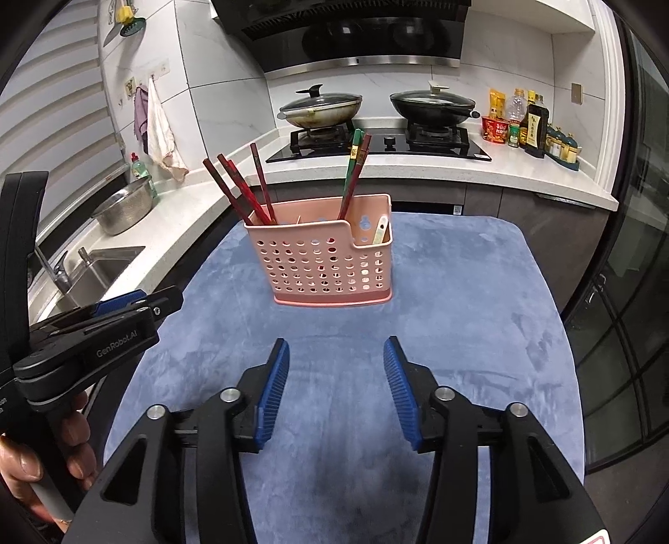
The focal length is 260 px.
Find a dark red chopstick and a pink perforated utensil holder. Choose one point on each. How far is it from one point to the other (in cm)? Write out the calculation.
Dark red chopstick: at (228, 165), depth ≈ 30.6 cm
Pink perforated utensil holder: at (319, 261), depth ≈ 33.6 cm
Offset across the image ≈ 18.1 cm
Depth offset = 33.6 − 30.6 = 3.0 cm
Total distance = √(offset across the image² + depth offset²) = √(18.1² + 3.0²) = 18.3 cm
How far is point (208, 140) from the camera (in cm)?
72.1
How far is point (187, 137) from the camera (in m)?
0.685
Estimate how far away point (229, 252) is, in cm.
53.7
